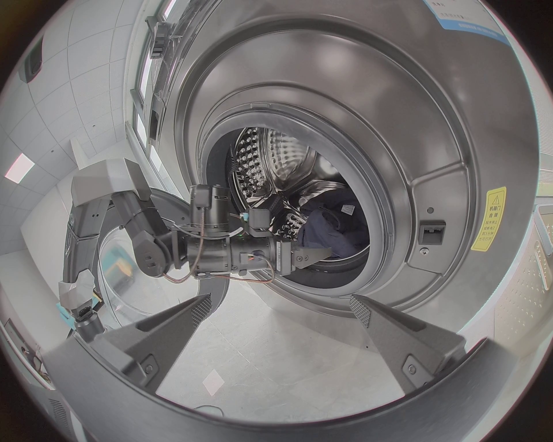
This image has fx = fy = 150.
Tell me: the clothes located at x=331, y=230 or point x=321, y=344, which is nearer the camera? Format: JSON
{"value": "clothes located at x=331, y=230"}
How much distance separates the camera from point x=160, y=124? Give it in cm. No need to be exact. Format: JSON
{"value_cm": 21}
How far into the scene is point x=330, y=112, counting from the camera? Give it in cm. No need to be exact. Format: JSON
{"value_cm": 9}
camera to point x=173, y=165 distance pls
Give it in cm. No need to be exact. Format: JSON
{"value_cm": 30}
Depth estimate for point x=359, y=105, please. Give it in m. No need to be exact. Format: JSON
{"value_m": 0.07}
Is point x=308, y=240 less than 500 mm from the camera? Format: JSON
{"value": true}
